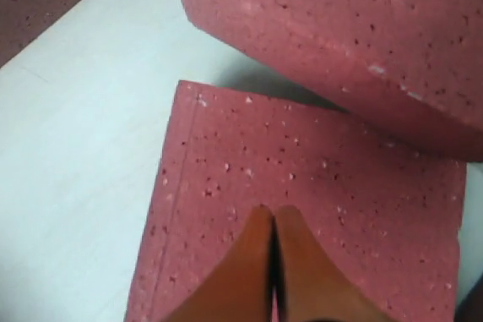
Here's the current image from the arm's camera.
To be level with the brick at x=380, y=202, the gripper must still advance 1.7 inches.
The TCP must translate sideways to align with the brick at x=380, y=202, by 1.7 inches to the right.
